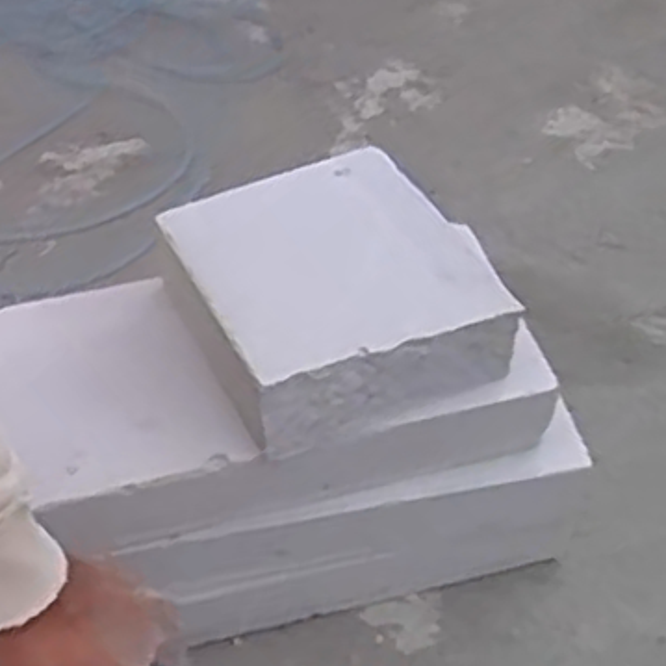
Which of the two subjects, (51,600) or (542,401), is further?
(542,401)

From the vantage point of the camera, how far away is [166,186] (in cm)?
134.5

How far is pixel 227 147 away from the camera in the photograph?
4.647 ft

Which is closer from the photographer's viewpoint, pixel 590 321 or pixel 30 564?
pixel 30 564

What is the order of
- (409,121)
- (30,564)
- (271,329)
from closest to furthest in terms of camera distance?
1. (30,564)
2. (271,329)
3. (409,121)

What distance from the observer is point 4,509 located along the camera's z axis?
439mm

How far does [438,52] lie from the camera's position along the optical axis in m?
1.585

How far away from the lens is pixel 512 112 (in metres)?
1.489

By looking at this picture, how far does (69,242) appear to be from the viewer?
4.217ft

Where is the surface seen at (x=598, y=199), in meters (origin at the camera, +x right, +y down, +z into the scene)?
(0.332, -0.167, 1.379)

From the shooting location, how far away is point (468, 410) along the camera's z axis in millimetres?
858

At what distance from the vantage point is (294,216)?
0.861 m

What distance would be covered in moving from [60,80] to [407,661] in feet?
3.284

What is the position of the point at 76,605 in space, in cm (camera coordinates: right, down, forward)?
(-11.1, 11.9, 48.6)

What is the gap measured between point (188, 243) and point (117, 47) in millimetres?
844

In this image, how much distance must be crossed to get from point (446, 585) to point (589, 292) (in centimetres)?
44.2

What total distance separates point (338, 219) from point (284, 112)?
657mm

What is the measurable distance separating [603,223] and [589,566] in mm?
484

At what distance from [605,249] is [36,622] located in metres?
0.964

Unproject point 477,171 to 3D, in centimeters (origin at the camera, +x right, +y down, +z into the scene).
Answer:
(17.9, -20.0, 136.2)

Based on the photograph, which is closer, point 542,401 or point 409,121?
point 542,401

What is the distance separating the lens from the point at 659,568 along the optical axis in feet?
3.358

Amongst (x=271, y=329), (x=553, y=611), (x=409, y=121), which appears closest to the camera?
(x=271, y=329)
